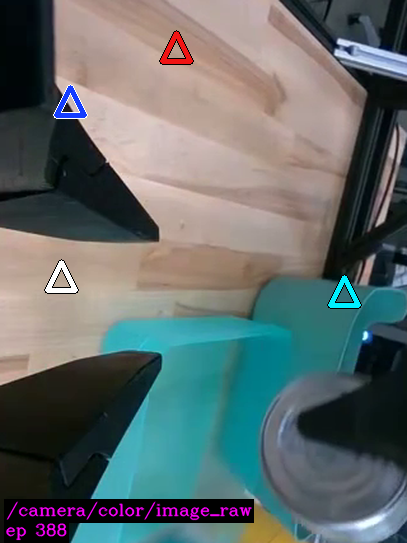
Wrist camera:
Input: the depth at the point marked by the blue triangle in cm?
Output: 25.4 cm
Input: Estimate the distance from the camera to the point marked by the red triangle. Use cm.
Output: 30.1 cm
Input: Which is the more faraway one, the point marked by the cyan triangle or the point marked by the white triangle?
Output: the point marked by the cyan triangle
